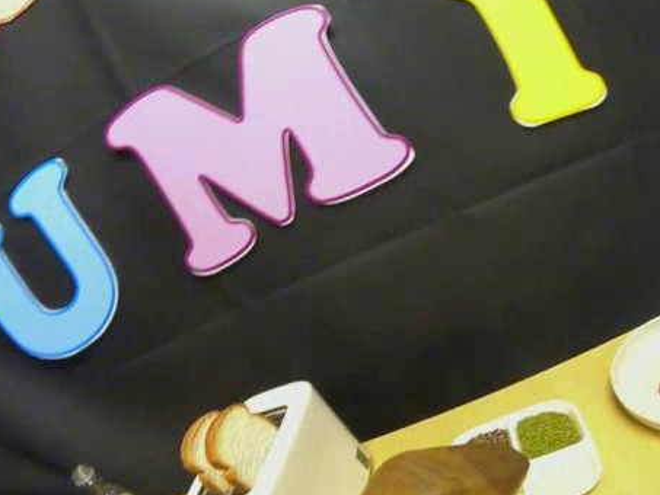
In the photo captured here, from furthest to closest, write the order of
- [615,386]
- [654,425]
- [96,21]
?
[96,21] → [615,386] → [654,425]

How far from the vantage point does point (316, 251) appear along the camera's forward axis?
0.687m

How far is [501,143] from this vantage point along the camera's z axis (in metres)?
0.643

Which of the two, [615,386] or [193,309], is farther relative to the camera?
[193,309]

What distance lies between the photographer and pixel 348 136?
65.1 centimetres

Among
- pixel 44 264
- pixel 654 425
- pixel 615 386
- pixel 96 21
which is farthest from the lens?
pixel 44 264

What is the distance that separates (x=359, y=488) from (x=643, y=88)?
0.818 m

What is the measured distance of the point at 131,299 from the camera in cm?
71.7

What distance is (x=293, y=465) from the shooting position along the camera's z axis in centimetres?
42.1

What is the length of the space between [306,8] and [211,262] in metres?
0.462

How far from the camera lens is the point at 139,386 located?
0.748 m

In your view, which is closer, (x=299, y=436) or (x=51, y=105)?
(x=299, y=436)

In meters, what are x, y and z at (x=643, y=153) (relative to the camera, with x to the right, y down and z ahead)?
(0.502, -0.197, 0.630)

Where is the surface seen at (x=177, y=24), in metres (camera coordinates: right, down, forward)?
(-0.248, -0.407, 0.631)

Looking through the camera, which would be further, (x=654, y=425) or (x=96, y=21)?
(x=96, y=21)

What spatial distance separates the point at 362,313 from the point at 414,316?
0.264ft

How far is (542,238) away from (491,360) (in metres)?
0.240

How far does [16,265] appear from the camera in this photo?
71.8 cm

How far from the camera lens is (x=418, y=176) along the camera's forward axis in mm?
659

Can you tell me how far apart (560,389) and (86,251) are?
2.474 ft

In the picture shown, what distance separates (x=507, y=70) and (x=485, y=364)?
532 mm

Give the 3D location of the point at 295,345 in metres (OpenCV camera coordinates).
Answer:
(-0.056, 0.173, 0.716)

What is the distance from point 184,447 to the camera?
1.419 feet
